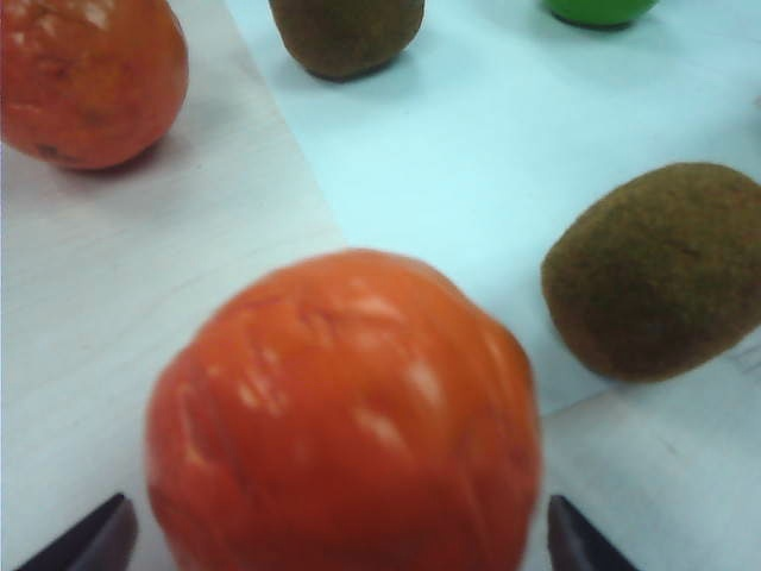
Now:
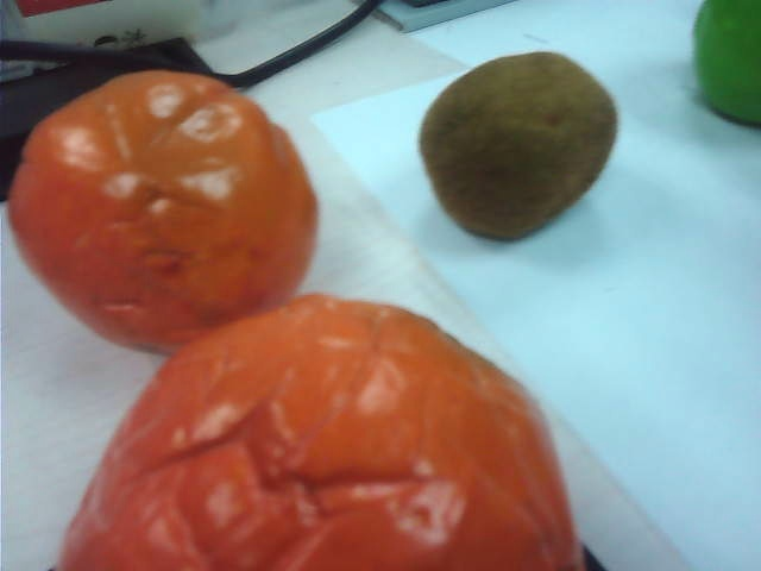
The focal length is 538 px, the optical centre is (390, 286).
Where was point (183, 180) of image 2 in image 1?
[67, 3]
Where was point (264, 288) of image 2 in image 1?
[135, 97]
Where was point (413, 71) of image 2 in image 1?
out of view
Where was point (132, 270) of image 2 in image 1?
[30, 73]
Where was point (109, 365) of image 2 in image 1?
[22, 181]
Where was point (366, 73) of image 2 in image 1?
out of view
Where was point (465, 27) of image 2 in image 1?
out of view
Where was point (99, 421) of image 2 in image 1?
[18, 216]
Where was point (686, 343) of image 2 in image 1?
[468, 151]
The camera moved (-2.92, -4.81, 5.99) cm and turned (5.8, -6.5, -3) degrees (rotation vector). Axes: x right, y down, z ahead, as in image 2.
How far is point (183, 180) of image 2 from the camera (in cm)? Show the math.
Same point in image 1: (67, 3)
Lens distortion: small
With the camera's turn undone = (67, 3) rotated by (-5.8, 6.5, 3) degrees = (169, 69)
Shift in y = 69 - 180 = -111 px
Pixels from centre = 69 - 286 = -217 px
Depth = (focal length * move down - pixels from centre * move ahead) / shift = (538 * (-4.81) - (-217) * 5.99) / (-111) = (-2587.78 - (-1299.83)) / (-111) = -1287.95 / (-111) = 11.6 cm
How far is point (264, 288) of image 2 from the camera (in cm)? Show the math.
Same point in image 1: (135, 97)
Lens distortion: small
With the camera's turn undone = (135, 97) rotated by (-5.8, 6.5, 3) degrees = (220, 153)
Shift in y = 153 - 288 = -135 px
Pixels from centre = 153 - 286 = -133 px
Depth = (focal length * move down - pixels from centre * move ahead) / shift = (538 * (-4.81) - (-133) * 5.99) / (-135) = (-2587.78 - (-796.67)) / (-135) = -1791.11 / (-135) = 13.3 cm
